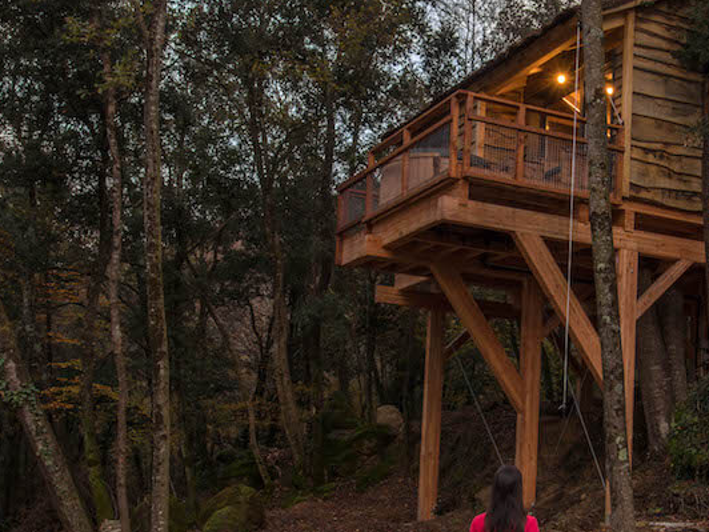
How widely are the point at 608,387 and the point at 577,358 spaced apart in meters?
10.0

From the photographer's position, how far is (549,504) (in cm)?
1659

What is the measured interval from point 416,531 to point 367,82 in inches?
524

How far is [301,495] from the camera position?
23299mm

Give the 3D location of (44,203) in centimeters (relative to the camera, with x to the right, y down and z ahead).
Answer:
(-733, -143, 2495)

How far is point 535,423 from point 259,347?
17.3 m

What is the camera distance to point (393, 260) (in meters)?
16.3

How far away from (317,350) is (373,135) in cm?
632

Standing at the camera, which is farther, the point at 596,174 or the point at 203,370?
the point at 203,370

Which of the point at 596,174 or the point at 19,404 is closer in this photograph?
the point at 596,174

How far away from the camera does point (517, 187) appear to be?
13.8 m

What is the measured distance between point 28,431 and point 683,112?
11230mm

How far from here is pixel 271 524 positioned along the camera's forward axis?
20.7 meters

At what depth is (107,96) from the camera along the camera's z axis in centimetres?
2026

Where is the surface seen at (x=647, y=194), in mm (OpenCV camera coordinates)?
(4670, -1157, 15320)

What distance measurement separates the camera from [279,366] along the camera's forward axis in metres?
24.0

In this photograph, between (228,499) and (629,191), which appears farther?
(228,499)

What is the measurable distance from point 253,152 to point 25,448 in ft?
43.2

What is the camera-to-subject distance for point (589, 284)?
58.1 feet

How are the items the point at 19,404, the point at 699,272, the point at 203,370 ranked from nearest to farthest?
1. the point at 19,404
2. the point at 699,272
3. the point at 203,370

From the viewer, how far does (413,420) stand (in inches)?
965

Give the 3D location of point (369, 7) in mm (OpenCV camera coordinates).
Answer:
(461, -6343, 25060)

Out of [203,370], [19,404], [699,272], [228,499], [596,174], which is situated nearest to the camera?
[596,174]
